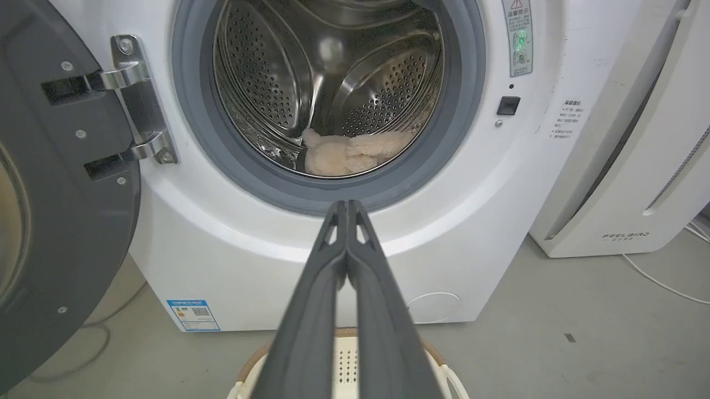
Input: So how far is the spot at (569,241) from the spot at (188,176) (centimeters)? Just the number.
Output: 88.9
Input: So how far is the spot at (483,285) from the spot at (591,142) (centimeters)? Just the number.
Output: 43.6
Input: So how far is the spot at (541,183) from the spot at (232,331) (centimeters)? Just the number.
Output: 62.7
Input: Find the depth of the spot at (541,183). Measure in centimeters. Just the number.
Output: 36.4
Input: How big is the depth gap between the spot at (569,241) and the spot at (483,285) (centimeters)? Just the number.
Output: 21.3
Input: Please tell me the depth of the spot at (591,142) as seen from the camera. Measure in centimeters. Just the number.
Output: 60.7
Input: What's the depth of the spot at (232,331) in this frame (centimeters)? Just the number.
Output: 56.5
Input: the depth at the spot at (188,176) (centimeters)? Just the number.
Output: 35.0
